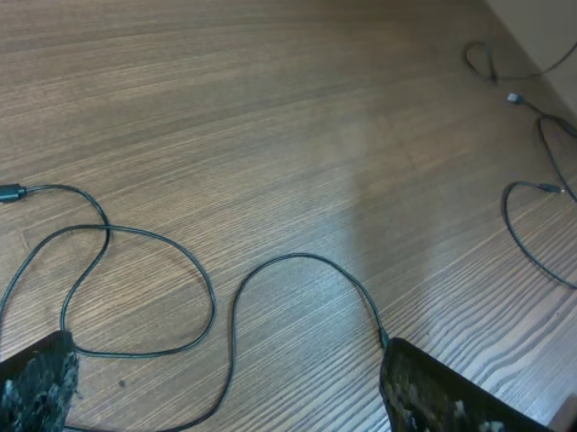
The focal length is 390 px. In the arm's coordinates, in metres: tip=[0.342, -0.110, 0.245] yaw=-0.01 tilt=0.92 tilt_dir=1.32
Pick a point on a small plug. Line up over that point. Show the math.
Small plug: at (4, 194)
Spot straight below the gripper: (134, 380)
Offset right in the picture ≈ -0.127 m
Offset up in the picture ≈ 0.145 m
Picture right, in the arm's axes = (cos(yaw), sin(yaw)) = (cos(-0.01), sin(-0.01)) = (1.000, -0.010)
Picture up, in the arm's axes = (-sin(yaw), cos(yaw)) = (0.010, 1.000)
Move = offset right × picture right + offset up × picture up = -0.127 × (1.000, -0.010) + 0.145 × (0.010, 1.000) = (-0.126, 0.146) m
New position = tip + move = (0.342, -0.110) + (-0.126, 0.146) = (0.216, 0.036) m
Length of the move = √((-0.126)² + 0.146²) = 0.193 m
Lined up already (within 0.02 m)? 0.193 ≥ 0.02, so no
